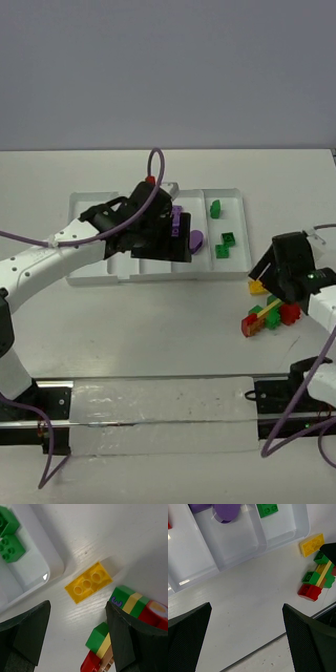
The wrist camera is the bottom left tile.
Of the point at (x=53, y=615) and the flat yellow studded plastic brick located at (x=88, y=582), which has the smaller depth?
Measured from the camera, the closer of the point at (x=53, y=615) and the flat yellow studded plastic brick located at (x=88, y=582) is the flat yellow studded plastic brick located at (x=88, y=582).

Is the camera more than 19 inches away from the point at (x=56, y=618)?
No

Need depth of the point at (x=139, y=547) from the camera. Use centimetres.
The distance from the camera to the point at (x=139, y=547) is 16.9 centimetres.

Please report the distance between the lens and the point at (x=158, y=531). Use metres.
The point at (x=158, y=531) lies at roughly 0.157 metres from the camera.

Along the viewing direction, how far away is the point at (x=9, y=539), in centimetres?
Seen from the camera, the point at (x=9, y=539) lies at a depth of 20.4 centimetres.

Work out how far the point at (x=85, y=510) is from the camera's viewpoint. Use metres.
Seen from the camera, the point at (x=85, y=510) lies at a depth of 0.176 metres.

